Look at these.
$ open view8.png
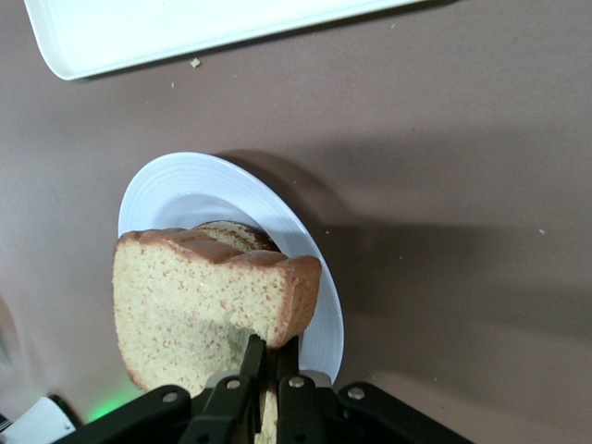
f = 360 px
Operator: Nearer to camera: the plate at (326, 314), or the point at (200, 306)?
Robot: point at (200, 306)
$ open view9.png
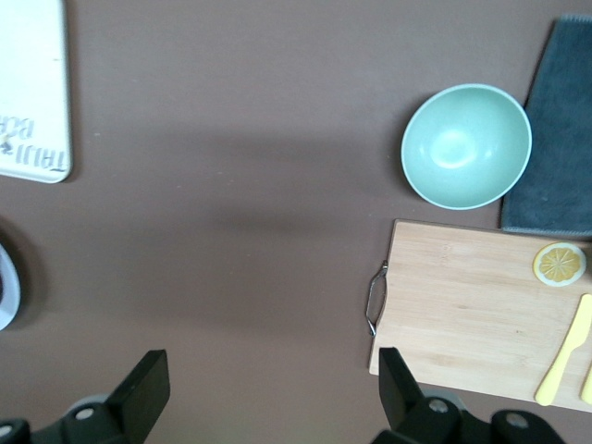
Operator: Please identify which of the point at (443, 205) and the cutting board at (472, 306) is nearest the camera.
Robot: point at (443, 205)
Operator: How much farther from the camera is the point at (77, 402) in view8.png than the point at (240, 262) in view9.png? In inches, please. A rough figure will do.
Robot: 4
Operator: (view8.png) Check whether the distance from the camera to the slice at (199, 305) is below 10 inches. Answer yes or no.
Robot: yes
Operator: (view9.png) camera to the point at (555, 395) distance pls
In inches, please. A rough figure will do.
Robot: 19
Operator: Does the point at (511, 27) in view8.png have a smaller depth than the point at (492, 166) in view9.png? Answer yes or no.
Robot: yes
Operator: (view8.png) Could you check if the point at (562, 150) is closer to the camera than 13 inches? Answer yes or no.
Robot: yes
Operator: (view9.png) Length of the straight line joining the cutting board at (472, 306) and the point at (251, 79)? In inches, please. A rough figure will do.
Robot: 16
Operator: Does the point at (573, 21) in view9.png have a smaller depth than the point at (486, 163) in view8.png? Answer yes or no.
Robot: no
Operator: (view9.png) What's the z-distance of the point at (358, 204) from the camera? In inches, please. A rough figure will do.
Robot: 18
